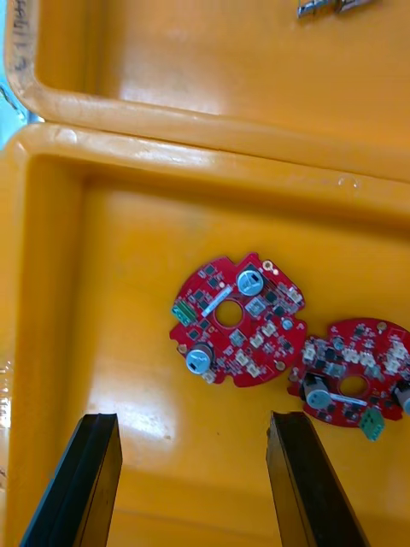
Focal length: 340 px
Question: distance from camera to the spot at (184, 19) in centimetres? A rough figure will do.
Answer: 21 cm

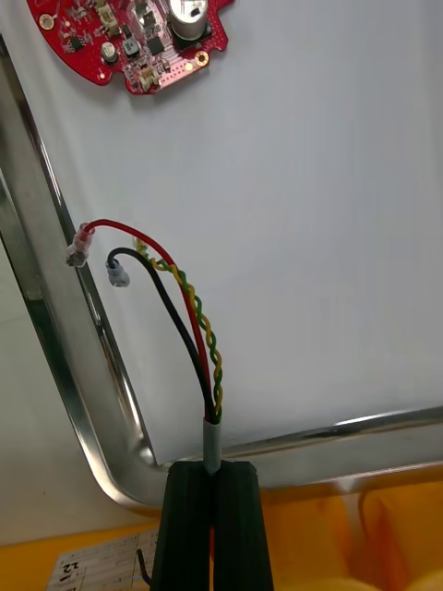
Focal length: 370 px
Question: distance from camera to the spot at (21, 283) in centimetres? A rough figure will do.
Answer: 18 cm

